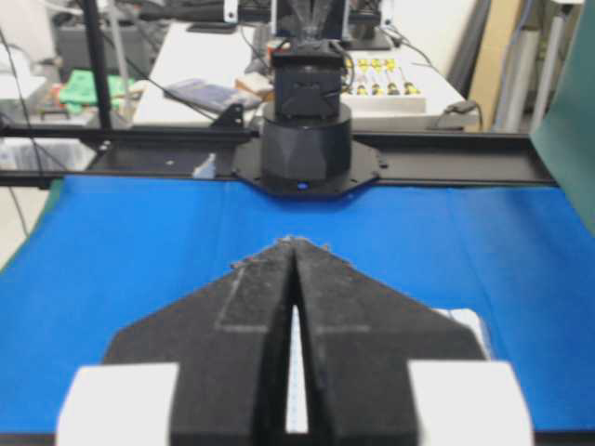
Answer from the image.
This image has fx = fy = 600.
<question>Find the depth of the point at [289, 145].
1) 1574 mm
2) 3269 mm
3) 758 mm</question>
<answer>3)</answer>
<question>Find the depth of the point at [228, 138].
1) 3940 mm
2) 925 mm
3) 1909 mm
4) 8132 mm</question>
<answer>2)</answer>
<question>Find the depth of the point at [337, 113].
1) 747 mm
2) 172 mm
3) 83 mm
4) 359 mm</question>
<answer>1)</answer>
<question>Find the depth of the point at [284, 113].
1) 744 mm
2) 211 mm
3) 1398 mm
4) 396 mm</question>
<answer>1)</answer>
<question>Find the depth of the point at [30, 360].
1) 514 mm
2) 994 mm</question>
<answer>1)</answer>
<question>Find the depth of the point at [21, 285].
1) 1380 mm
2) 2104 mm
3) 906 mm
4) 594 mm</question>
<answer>4)</answer>
